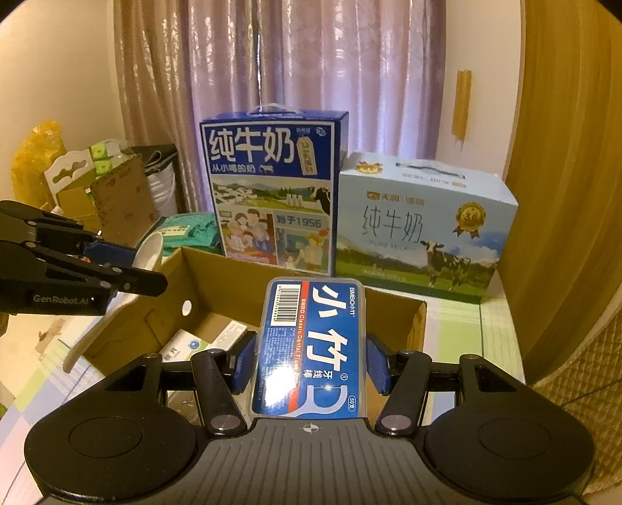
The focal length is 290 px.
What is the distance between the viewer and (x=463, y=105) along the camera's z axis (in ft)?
2.287

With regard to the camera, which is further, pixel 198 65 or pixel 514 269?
pixel 198 65

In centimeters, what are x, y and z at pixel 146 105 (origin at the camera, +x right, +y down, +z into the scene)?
(-96.7, -96.4, 133.5)

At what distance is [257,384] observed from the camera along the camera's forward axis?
0.107m

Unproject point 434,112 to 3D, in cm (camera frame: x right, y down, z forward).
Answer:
(59.6, -73.2, 114.8)

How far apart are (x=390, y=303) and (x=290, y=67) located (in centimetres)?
115.6

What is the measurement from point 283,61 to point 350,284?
127.1 cm

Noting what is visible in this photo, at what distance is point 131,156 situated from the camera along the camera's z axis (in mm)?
1125

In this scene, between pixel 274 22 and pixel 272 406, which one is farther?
pixel 274 22

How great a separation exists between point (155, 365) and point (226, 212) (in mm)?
459

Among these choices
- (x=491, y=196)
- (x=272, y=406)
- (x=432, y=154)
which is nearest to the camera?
(x=272, y=406)

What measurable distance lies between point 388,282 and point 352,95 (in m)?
0.988

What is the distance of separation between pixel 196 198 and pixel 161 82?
28.61 inches

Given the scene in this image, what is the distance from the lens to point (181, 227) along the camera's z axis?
0.581 metres

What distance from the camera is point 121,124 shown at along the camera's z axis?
4.727ft

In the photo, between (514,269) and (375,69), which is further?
(375,69)

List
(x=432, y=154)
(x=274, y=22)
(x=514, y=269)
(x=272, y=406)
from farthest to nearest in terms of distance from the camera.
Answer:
1. (x=432, y=154)
2. (x=274, y=22)
3. (x=514, y=269)
4. (x=272, y=406)

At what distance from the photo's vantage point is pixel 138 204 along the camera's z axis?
118.4 cm

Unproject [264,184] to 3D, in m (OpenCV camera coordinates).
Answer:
(-0.073, -0.133, 0.453)

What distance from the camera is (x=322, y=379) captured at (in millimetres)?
107

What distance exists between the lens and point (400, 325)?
33.2cm

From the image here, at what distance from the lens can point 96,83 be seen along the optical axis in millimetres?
1173

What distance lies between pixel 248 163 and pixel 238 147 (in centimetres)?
3.1
